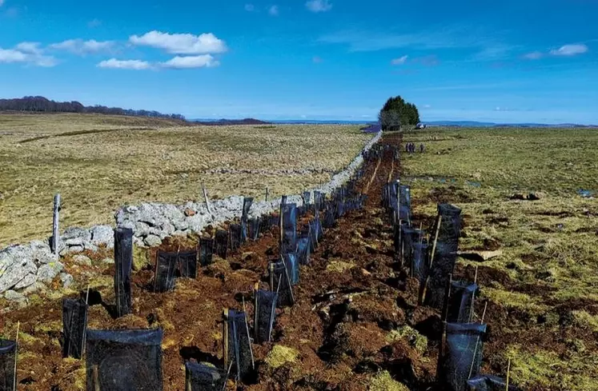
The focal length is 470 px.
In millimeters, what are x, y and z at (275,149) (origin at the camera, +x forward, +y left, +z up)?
(46344, 2290, 4501)

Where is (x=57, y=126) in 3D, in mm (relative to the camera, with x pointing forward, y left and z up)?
(76750, 39496, 11247)

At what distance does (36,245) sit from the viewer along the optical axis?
26.9 feet

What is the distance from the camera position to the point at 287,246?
31.3ft

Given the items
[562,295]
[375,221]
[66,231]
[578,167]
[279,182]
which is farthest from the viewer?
[578,167]

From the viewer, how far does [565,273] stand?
357 inches

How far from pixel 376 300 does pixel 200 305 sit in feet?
8.94

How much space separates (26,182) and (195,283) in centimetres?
1972

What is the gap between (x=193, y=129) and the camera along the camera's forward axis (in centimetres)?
7819

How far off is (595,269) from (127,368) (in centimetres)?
892

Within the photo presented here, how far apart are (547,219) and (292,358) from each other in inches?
440

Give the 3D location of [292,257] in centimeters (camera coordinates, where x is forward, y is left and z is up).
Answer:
(806, 11, -107)

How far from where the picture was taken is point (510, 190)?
72.2ft

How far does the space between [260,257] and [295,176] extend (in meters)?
17.9

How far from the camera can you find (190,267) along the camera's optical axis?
8320mm

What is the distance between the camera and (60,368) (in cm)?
518

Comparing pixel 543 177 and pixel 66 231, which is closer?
pixel 66 231

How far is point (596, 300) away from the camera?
25.2 feet

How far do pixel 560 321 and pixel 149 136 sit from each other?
57.8 meters

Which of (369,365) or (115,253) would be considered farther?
(115,253)

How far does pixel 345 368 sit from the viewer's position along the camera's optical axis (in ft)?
17.6

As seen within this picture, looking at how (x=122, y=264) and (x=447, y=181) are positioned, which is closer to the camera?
(x=122, y=264)

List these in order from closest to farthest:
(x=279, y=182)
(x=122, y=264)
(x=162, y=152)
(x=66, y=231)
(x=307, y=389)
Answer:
(x=307, y=389)
(x=122, y=264)
(x=66, y=231)
(x=279, y=182)
(x=162, y=152)
